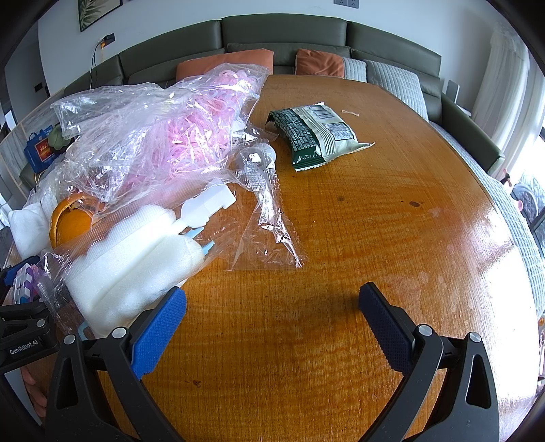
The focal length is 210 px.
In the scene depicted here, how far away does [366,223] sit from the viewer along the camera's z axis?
0.462 feet

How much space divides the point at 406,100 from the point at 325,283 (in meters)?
1.25

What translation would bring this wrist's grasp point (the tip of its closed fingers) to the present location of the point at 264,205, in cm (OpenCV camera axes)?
(-0.7, -5.3, 1.6)

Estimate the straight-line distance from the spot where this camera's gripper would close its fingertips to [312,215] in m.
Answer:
0.06

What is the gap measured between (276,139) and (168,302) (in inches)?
7.22

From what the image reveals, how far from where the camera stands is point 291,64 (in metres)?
0.89

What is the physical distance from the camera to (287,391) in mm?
80

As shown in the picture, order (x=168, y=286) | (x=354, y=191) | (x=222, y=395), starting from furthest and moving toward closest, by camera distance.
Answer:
1. (x=354, y=191)
2. (x=168, y=286)
3. (x=222, y=395)

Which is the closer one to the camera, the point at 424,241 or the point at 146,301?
the point at 146,301

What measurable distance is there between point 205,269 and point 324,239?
0.08 meters

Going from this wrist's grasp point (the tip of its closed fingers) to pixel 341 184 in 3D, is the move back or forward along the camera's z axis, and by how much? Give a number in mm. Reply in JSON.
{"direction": "forward", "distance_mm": 36}

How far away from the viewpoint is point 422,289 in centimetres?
10.8

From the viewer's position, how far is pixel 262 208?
145 millimetres

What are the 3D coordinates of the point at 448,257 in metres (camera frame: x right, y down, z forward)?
(0.139, 0.022, 0.120)

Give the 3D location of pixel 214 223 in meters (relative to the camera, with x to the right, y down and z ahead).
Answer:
(-0.039, -0.004, 0.137)

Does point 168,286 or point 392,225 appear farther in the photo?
point 392,225

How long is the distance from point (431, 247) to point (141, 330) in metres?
0.19

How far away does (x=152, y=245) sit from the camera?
0.10m

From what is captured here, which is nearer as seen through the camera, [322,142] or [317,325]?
[317,325]

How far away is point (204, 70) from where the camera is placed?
831mm

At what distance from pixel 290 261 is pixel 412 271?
85 millimetres

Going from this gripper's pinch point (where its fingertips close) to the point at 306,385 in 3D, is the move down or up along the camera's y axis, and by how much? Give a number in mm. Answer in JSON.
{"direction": "down", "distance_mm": 41}

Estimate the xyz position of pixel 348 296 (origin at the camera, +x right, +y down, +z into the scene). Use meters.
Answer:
(0.044, 0.039, 0.110)

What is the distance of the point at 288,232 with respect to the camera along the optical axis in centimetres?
13.6

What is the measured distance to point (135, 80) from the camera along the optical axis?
90.4cm

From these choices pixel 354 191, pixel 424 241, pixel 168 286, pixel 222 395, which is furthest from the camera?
pixel 354 191

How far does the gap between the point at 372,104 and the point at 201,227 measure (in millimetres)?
363
